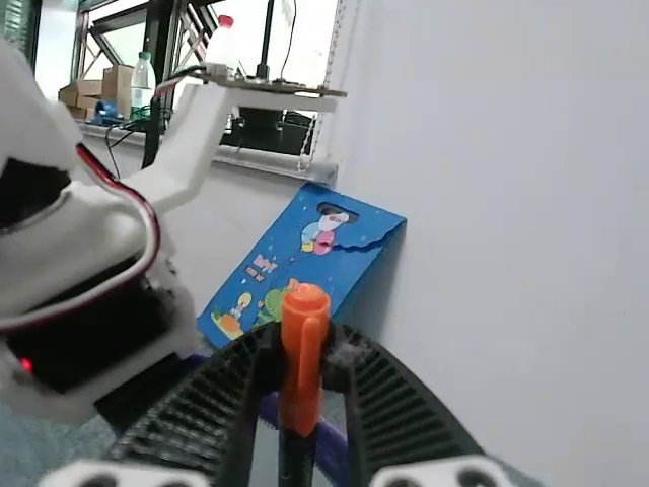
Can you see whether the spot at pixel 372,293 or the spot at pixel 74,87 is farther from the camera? spot at pixel 74,87
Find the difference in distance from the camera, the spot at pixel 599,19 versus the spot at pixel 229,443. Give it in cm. 34.0
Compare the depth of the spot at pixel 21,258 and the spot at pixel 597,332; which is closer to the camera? spot at pixel 21,258
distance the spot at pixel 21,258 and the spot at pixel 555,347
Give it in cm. 44.6
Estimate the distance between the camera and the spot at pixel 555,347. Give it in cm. 43.7
